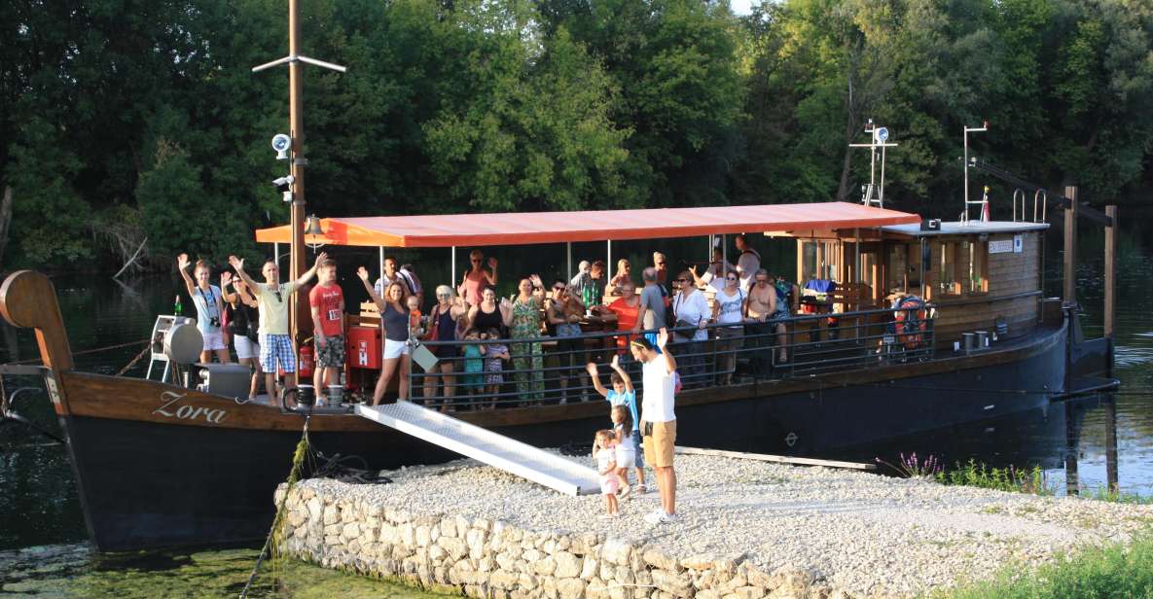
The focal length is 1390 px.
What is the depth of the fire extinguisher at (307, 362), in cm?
1454.7
